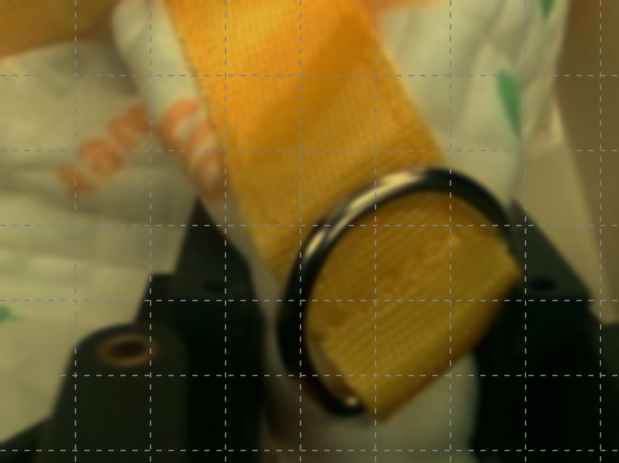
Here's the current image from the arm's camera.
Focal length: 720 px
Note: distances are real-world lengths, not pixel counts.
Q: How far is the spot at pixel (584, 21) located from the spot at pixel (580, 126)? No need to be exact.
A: Roughly 2 centimetres
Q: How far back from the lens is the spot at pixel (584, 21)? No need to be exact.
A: Roughly 15 centimetres
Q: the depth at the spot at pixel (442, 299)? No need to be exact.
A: Roughly 8 centimetres
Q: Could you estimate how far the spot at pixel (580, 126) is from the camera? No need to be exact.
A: Roughly 16 centimetres
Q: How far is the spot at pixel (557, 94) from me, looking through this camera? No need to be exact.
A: Roughly 16 centimetres
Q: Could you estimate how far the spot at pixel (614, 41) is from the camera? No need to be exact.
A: Roughly 14 centimetres
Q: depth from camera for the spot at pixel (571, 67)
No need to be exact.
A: Roughly 16 centimetres
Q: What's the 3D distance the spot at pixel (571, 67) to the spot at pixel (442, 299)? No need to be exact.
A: Roughly 10 centimetres
